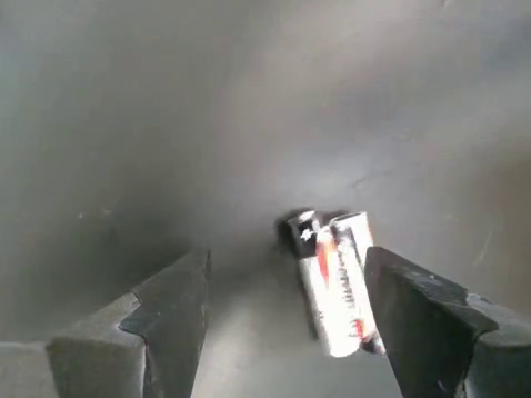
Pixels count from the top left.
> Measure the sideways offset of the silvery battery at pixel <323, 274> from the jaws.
Right 18 mm
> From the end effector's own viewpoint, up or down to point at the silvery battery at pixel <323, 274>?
Down
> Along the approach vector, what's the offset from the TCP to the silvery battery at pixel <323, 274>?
~23 mm
